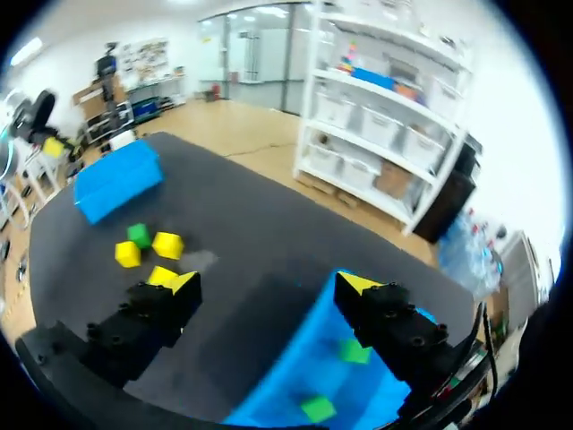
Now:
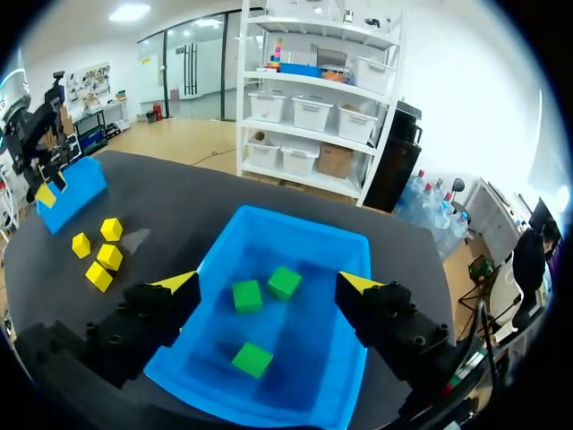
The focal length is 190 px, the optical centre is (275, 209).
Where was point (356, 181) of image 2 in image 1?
[409, 205]
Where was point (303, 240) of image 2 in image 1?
hidden
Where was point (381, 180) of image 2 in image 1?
[433, 210]
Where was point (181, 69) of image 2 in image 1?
[242, 53]
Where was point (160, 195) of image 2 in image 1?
[224, 210]
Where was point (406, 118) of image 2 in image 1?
[468, 151]
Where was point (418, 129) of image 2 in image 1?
[476, 164]
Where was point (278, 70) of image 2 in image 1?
[351, 74]
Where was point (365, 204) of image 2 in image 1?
[414, 232]
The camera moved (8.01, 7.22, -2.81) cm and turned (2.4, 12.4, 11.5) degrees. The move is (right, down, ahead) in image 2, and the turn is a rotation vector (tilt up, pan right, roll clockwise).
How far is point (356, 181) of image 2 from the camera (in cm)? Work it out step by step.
In image 1: (409, 205)
Lens distortion: too large to triangulate
Depth by eye ~ 156.9 cm
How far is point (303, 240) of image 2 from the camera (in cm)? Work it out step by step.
In image 1: hidden, so can't triangulate
Depth by eye ~ 24.0 cm
